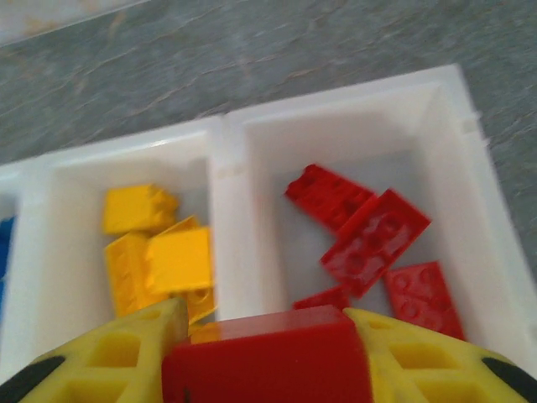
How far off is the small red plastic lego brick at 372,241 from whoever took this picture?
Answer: The depth is 20.0 centimetres.
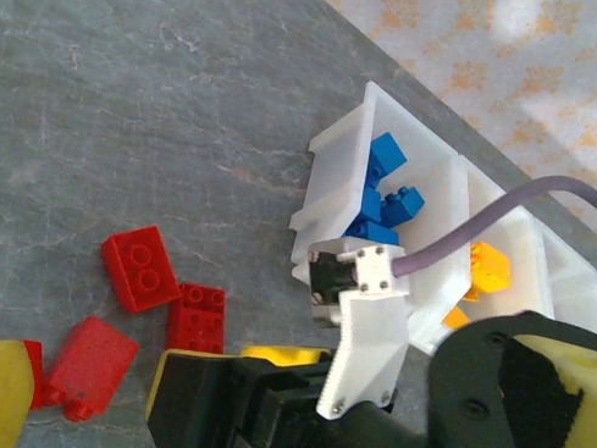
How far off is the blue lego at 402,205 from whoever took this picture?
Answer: The depth is 42.4 centimetres.
